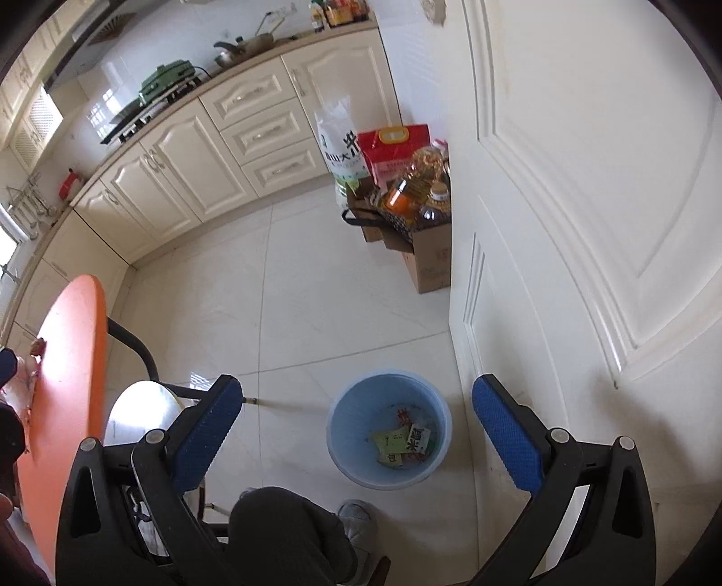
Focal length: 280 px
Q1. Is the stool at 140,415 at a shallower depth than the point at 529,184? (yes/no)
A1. No

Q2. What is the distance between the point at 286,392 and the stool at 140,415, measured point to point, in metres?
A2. 0.516 m

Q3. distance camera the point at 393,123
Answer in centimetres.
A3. 113.4 cm

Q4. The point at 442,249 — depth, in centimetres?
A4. 76.1 cm

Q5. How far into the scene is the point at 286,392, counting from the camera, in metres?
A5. 0.876 m

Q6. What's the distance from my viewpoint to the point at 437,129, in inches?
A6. 28.0 in

